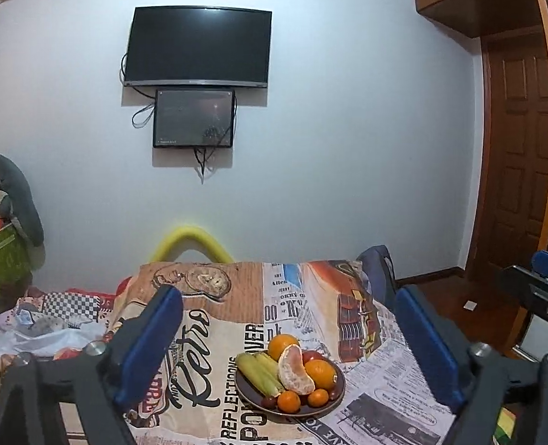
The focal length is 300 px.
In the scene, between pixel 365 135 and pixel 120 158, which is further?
pixel 365 135

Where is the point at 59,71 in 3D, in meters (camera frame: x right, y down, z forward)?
(-1.167, -0.780, 1.101)

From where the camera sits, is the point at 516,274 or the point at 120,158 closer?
the point at 516,274

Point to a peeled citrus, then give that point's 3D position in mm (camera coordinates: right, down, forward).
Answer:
[295,372], at (32, 245, 437)

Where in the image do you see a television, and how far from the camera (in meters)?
[197,46], 1.219 meters

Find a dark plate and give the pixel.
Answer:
(335,403)

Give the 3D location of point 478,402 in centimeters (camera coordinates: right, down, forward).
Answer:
(5.5, 5.1, 5.5)

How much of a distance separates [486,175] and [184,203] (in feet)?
6.974

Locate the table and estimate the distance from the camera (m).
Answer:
(213, 440), 0.339 m

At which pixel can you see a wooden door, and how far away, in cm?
(521,148), 145.7 cm

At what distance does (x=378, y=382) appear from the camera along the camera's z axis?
46.7 cm

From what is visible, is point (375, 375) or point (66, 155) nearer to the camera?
point (375, 375)

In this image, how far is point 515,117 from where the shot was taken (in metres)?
1.462

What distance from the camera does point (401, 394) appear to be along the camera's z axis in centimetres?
42.7

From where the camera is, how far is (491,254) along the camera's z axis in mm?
1797

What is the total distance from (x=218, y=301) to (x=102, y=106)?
46.74 inches

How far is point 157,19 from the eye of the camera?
1.124 meters

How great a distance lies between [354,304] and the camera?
2.400ft

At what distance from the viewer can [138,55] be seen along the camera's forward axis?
115.1 cm

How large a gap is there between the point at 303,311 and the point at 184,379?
346mm

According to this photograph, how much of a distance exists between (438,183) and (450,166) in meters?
0.176

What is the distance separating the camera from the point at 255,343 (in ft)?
1.960
